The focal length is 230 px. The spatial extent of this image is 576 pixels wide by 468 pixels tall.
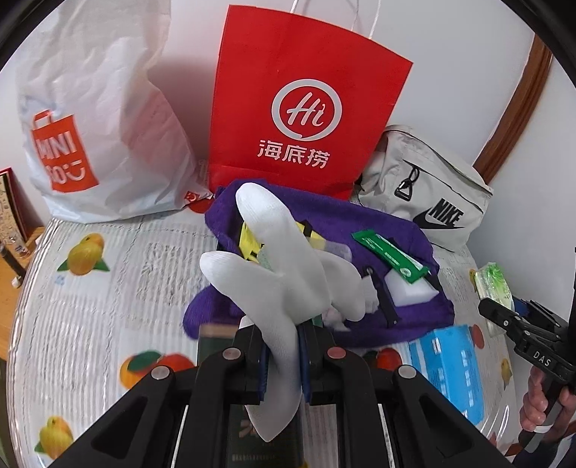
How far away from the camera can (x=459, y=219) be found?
37.6 cm

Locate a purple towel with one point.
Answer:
(399, 229)

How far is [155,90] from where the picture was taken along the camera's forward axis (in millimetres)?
178

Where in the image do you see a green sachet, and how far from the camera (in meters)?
(391, 256), 0.314 meters

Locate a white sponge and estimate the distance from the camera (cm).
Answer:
(410,293), 27.4 cm

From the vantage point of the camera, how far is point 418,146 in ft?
1.099

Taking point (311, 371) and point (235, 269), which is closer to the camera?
point (311, 371)

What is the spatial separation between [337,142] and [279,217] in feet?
0.731

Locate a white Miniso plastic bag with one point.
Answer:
(98, 120)

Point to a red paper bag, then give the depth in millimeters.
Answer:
(305, 109), 249 millimeters

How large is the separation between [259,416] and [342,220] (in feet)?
1.023

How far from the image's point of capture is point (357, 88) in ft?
0.754

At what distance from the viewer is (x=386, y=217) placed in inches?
14.59

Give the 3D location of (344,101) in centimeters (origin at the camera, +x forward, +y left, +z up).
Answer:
(24.2, -6.9, 16.2)

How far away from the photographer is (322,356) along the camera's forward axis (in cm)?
7.4

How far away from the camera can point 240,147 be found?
0.287m

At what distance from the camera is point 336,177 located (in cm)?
33.2

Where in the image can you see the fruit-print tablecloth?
[98,290]

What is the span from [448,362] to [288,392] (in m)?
0.230

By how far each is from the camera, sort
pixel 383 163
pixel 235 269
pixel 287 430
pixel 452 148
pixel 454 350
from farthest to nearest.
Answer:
pixel 452 148 → pixel 383 163 → pixel 454 350 → pixel 287 430 → pixel 235 269

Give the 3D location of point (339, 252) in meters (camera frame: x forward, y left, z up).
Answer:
(0.291, -0.066, -0.024)

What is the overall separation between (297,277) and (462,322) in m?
0.405

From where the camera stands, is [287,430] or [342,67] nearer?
[287,430]
